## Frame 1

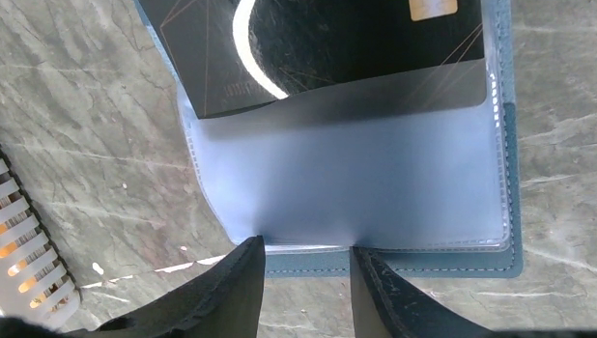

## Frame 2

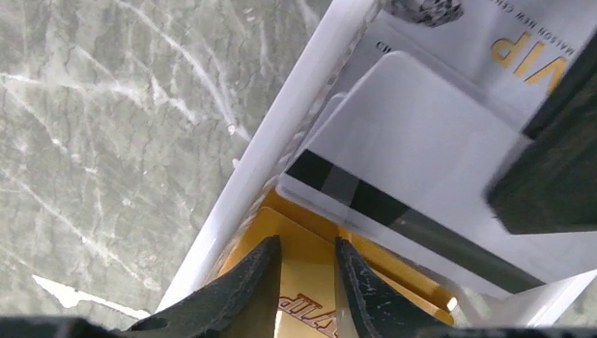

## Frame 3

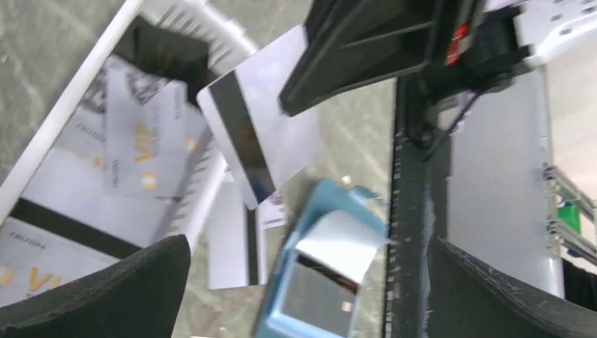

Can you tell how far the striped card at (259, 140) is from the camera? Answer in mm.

193 mm

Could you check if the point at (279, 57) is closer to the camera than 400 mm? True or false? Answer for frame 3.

True

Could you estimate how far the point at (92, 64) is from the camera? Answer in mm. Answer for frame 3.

261 mm

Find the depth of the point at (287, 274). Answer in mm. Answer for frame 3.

356 mm

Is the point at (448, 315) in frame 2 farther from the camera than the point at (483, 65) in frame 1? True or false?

True

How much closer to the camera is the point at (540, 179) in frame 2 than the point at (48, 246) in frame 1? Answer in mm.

133 mm

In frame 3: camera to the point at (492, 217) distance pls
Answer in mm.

661 mm

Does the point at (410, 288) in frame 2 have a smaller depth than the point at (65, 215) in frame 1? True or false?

True

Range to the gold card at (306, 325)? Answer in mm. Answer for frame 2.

159 mm

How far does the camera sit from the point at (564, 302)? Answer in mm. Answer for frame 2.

121 mm

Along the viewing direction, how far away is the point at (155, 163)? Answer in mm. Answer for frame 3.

296 mm

